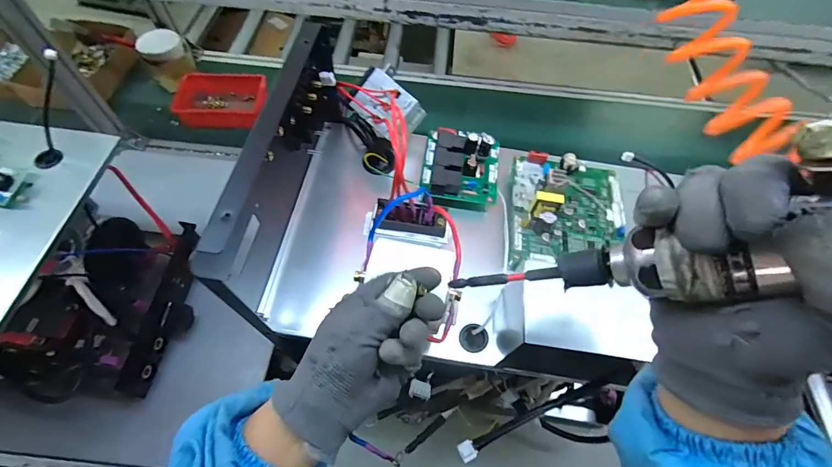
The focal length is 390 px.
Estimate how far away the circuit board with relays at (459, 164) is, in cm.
47.1
